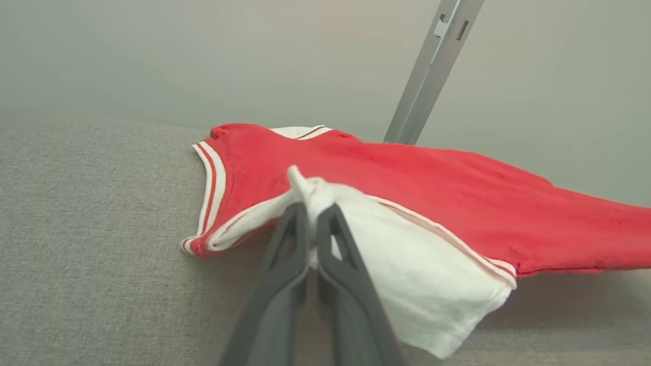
how far away is the spot at (572, 332) from the camera in this shot
around 0.288 meters
The spot at (540, 323) — depth?
around 0.285 meters
Estimate how far the spot at (315, 66) lies from the spot at (572, 332) in the physical scene.
around 0.550 meters
